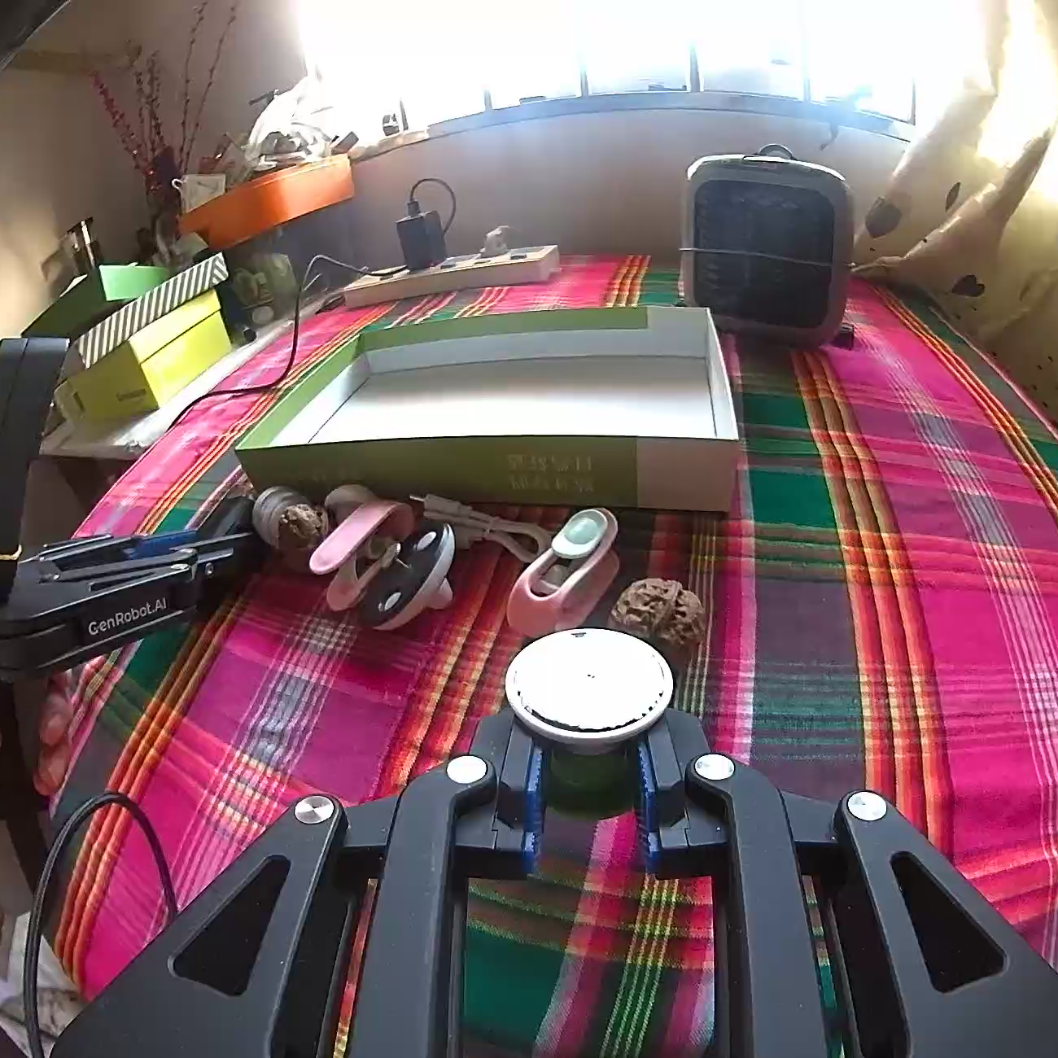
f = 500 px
<question>The small heater stays put; if you carried the white lid there, would you move it right or left across the image?</question>
<answer>right</answer>
<question>Is the white lid thinner than 50 millimetres in width? Return a boolean.</question>
<answer>True</answer>
<question>To reach the small heater, which way would the pink nail clipper need to slide across the image, right or left?</question>
<answer>right</answer>
<question>If the robot picked up the pink nail clipper and set it down at the small heater, would the object move farther from the camera or closer to the camera?</question>
<answer>farther</answer>
